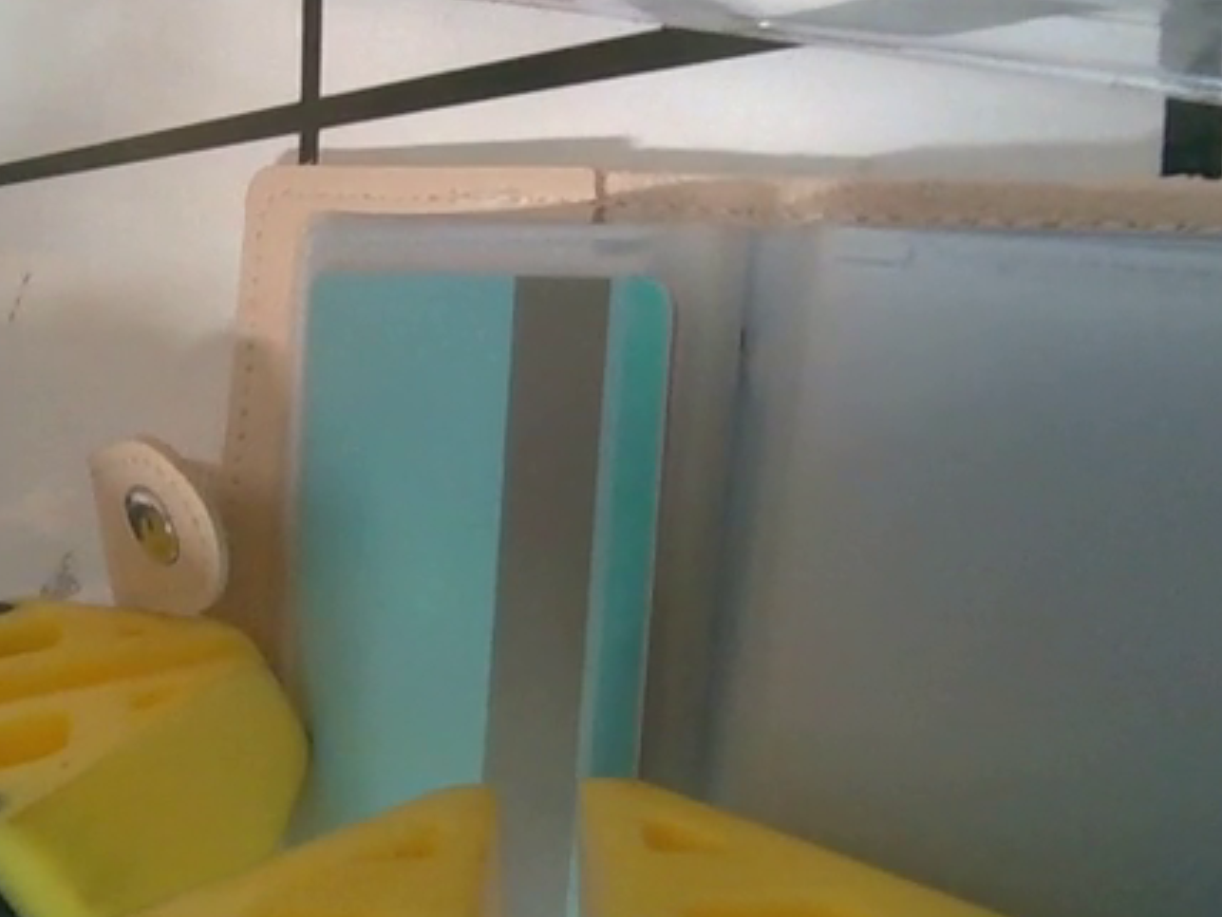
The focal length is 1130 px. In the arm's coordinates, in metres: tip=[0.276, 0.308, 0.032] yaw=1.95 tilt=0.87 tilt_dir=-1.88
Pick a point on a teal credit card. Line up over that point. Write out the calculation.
Teal credit card: at (482, 411)
Where the gripper would land: (679, 789)
Offset right in the image ≈ -0.013 m
Offset up in the image ≈ 0.037 m
Image right, in the arm's axes = (cos(yaw), sin(yaw)) = (cos(1.95), sin(1.95)) = (-0.370, 0.929)
Image up, in the arm's axes = (-sin(yaw), cos(yaw)) = (-0.929, -0.370)
Move = offset right · image right + offset up · image up = -0.013 · (-0.370, 0.929) + 0.037 · (-0.929, -0.370) = (-0.030, -0.026) m
New position = tip + move = (0.276, 0.308) + (-0.030, -0.026) = (0.246, 0.282) m
Length of the move = √((-0.030)² + (-0.026)²) = 0.040 m
Lined up before moving (within 0.02 m)? 0.040 ≥ 0.02, so no
